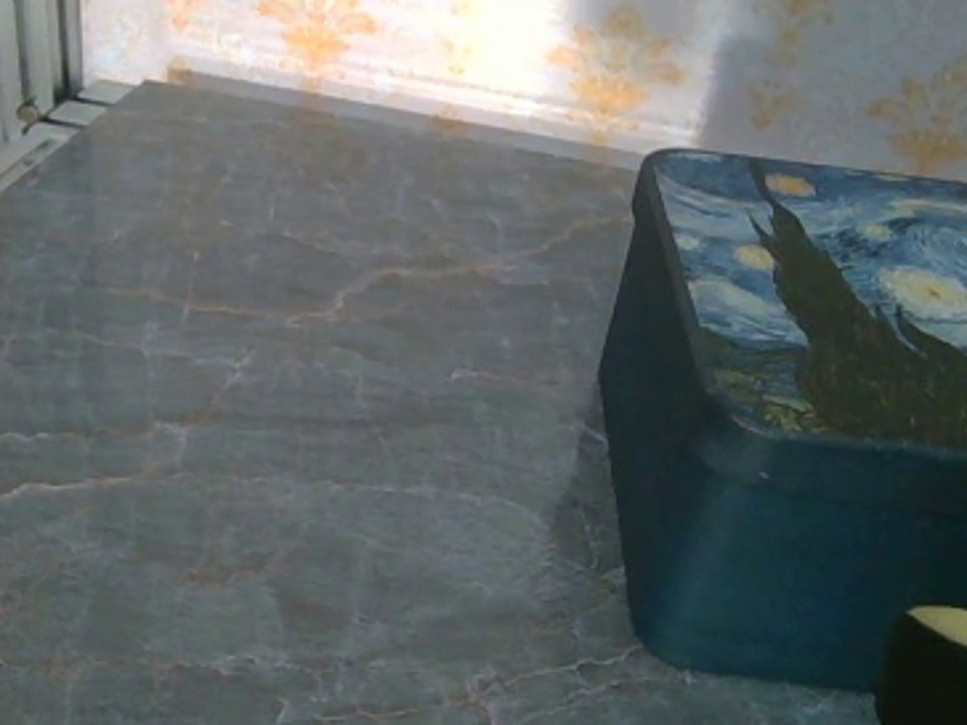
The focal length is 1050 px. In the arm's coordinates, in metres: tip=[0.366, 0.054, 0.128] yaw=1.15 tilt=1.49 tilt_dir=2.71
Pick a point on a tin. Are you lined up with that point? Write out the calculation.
Tin: at (888, 442)
Going straight down, the gripper lands: below the picture
Gap right in the picture ≈ 0.106 m
Gap up in the picture ≈ 0.093 m
Picture right, in the arm's axes = (cos(yaw), sin(yaw)) = (cos(1.15), sin(1.15)) = (0.408, 0.913)
Picture up, in the arm's axes = (-sin(yaw), cos(yaw)) = (-0.913, 0.408)
Move = gap right × picture right + gap up × picture up = 0.106 × (0.408, 0.913) + 0.093 × (-0.913, 0.408) = (-0.042, 0.135) m
New position = tip + move = (0.366, 0.054) + (-0.042, 0.135) = (0.324, 0.189) m
Distance to move = √((-0.042)² + 0.135²) = 0.141 m
Lined up (within 0.02 m)? 0.141 ≥ 0.02, so no
